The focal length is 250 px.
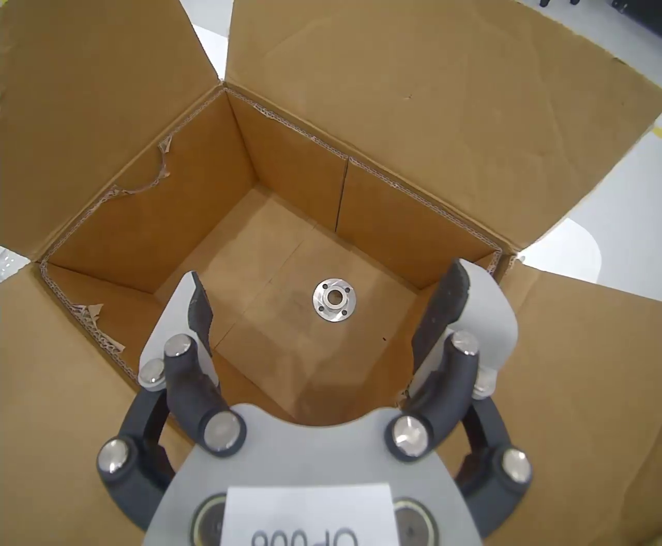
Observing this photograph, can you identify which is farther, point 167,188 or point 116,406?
point 167,188

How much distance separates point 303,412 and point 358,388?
0.233 ft

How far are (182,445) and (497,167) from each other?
0.269 m

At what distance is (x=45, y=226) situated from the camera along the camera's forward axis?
180 millimetres

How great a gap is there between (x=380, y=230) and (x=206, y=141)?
0.209 m

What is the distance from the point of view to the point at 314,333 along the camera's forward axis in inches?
12.60

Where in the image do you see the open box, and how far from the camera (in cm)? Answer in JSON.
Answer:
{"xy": [130, 222], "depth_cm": 23.9}

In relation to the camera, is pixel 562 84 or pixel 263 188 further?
pixel 263 188

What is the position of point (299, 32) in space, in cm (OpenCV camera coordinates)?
(-1.6, -16.9, 17.3)

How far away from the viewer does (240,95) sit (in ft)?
0.773

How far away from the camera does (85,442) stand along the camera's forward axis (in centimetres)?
14.2

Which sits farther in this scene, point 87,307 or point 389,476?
point 87,307

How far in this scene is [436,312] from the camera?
0.098 m

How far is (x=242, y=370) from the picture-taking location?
1.006 ft

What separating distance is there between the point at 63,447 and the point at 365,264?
0.324 m

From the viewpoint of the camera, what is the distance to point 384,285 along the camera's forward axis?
1.107 feet

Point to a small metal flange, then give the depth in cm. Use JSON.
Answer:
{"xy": [334, 299], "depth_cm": 33.2}

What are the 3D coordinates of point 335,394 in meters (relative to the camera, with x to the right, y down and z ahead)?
(0.017, 0.159, 0.299)

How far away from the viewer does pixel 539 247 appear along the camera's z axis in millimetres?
350
